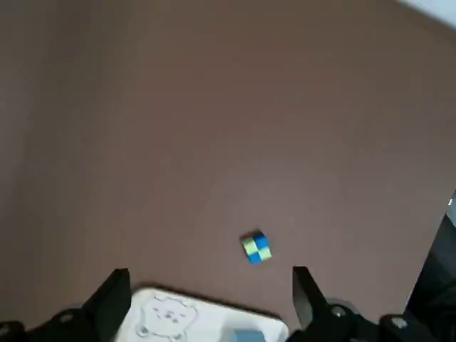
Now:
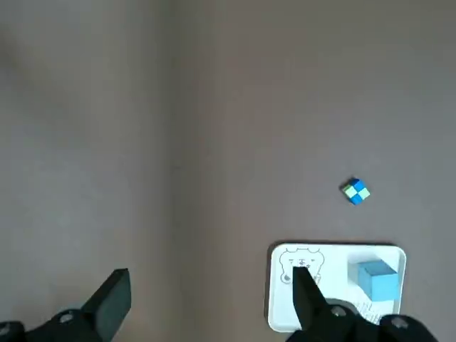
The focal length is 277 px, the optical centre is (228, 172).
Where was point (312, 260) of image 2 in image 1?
[182, 315]
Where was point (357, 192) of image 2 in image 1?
[257, 250]
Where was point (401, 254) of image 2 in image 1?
[284, 330]
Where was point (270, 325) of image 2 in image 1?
out of view
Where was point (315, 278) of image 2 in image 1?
[179, 336]
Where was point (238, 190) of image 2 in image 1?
[113, 205]
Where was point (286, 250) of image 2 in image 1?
[154, 296]
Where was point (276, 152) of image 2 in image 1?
[178, 174]
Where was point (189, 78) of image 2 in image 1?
[92, 37]
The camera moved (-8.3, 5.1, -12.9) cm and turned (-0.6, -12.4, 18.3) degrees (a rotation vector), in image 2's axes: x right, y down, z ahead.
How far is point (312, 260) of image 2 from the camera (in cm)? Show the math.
Match in image 1: (182, 315)
Lens distortion: small
With the camera's turn undone = (182, 315) rotated by (0.6, 12.4, -18.3) degrees = (288, 310)
Disparity in y = 310 − 260 = 50 px
Pixels from centre = 310 − 172 = 138 px
Depth = (focal length × move down − pixels from centre × move ahead) ÷ disparity = (277 × 5.1 − 138 × (-12.9)) ÷ 50 = (1412.7 − (-1780.2)) ÷ 50 = 3192.9 ÷ 50 = 63.9 cm
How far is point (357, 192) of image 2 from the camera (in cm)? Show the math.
Match in image 1: (257, 250)
Lens distortion: small
With the camera's turn undone = (257, 250) rotated by (0.6, 12.4, -18.3) degrees = (343, 228)
Disparity in y = 228 − 192 = 36 px
Pixels from centre = 228 − 172 = 56 px
Depth = (focal length × move down − pixels from centre × move ahead) ÷ disparity = (277 × 5.1 − 56 × (-12.9)) ÷ 36 = (1412.7 − (-722.4)) ÷ 36 = 2135.1 ÷ 36 = 59.3 cm
